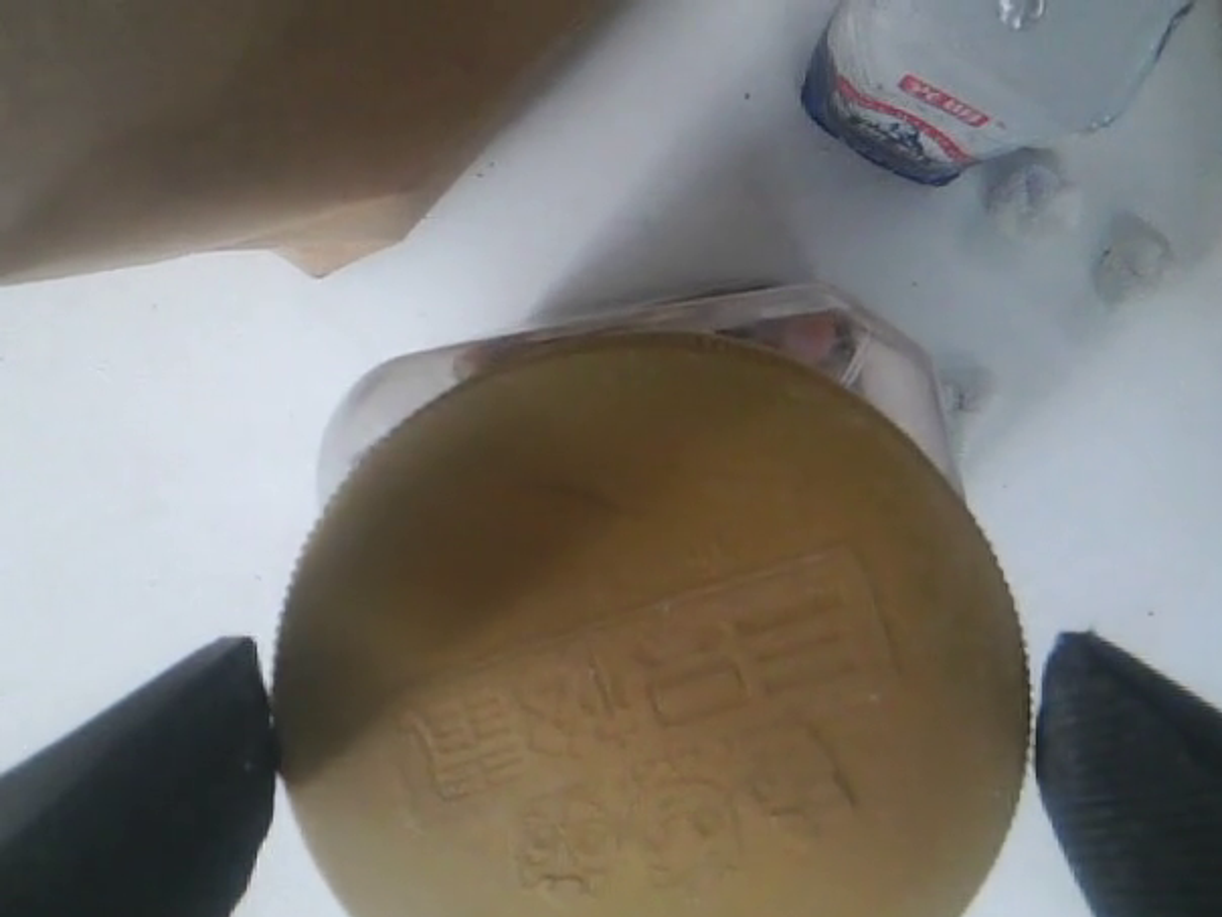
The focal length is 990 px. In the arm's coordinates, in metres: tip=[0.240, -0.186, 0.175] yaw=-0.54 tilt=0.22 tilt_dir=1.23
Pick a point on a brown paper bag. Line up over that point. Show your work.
Brown paper bag: at (172, 126)
Spot straight below the gripper: (658, 706)
Offset right in the picture ≈ -0.066 m
Offset up in the picture ≈ 0.071 m
Picture right, in the arm's axes = (cos(yaw), sin(yaw)) = (cos(-0.54), sin(-0.54)) = (0.858, -0.514)
Picture up, in the arm's axes = (-sin(yaw), cos(yaw)) = (0.514, 0.858)
Move = offset right * picture right + offset up * picture up = -0.066 * (0.858, -0.514) + 0.071 * (0.514, 0.858) = (-0.020, 0.095) m
Target = tip + move = (0.240, -0.186) + (-0.020, 0.095) = (0.220, -0.091) m
Distance to move = sqrt((-0.020)^2 + 0.095^2) = 0.097 m
Lined up before moving (within 0.02 m)? 0.097 >= 0.02, so no
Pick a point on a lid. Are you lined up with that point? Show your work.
Lid: at (650, 687)
Spot straight below the gripper: (658, 706)
Offset right in the picture ≈ -0.001 m
Offset up in the picture ≈ 0.005 m
Picture right, in the arm's axes = (cos(yaw), sin(yaw)) = (cos(-0.54), sin(-0.54)) = (0.858, -0.514)
Picture up, in the arm's axes = (-sin(yaw), cos(yaw)) = (0.514, 0.858)
Move = offset right * picture right + offset up * picture up = -0.001 * (0.858, -0.514) + 0.005 * (0.514, 0.858) = (0.002, 0.005) m
Target = tip + move = (0.240, -0.186) + (0.002, 0.005) = (0.242, -0.181) m
Distance to move = sqrt(0.002^2 + 0.005^2) = 0.005 m
Lined up (within 0.02 m)? 0.005 < 0.02, so yes
